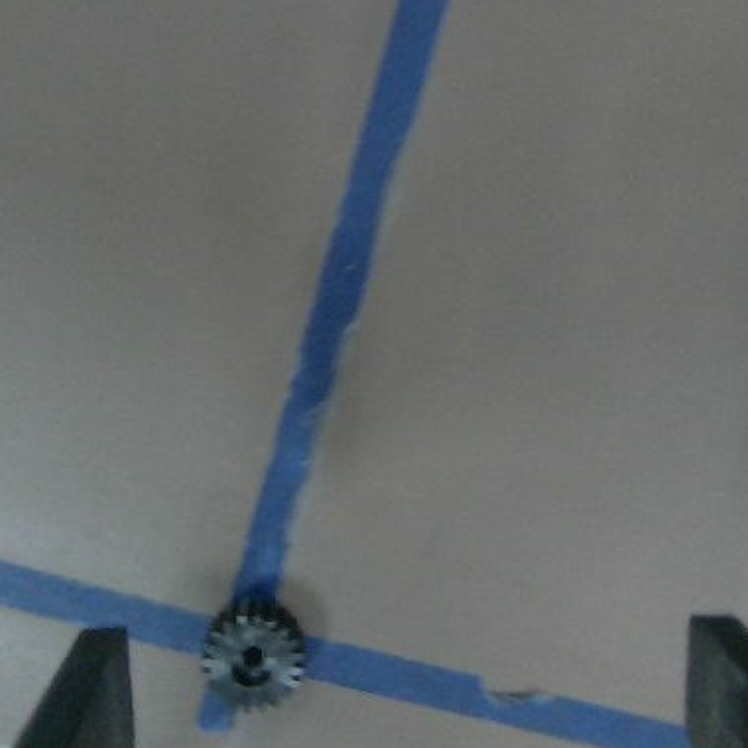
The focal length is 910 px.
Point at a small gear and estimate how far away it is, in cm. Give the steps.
Location: (254, 646)
Edges: (253, 599), (253, 707)
Size in the image = 707 - 599 = 108 px
Actual size ~ 2.5 cm
Distance = focal length * actual size / size in the image = 910 * 2.5 / 108 = 21.1 cm
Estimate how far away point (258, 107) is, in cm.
18.9
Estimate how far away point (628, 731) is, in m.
0.210
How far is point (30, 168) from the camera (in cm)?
19.2
